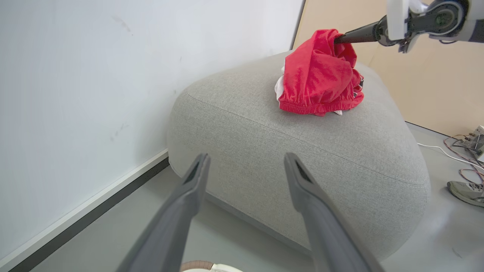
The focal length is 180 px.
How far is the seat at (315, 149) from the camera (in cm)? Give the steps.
Physical size ≈ 51.2 cm
Endpoints: (196, 82), (424, 210)
Apparent size = √((424 − 196)² + (210 − 82)²) = 261 px
Distance from the camera = focal length × physical size / apparent size = 180 × 51.2 / 261 = 35.3 cm
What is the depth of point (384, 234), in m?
0.305
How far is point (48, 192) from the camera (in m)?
0.349
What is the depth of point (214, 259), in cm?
44.6
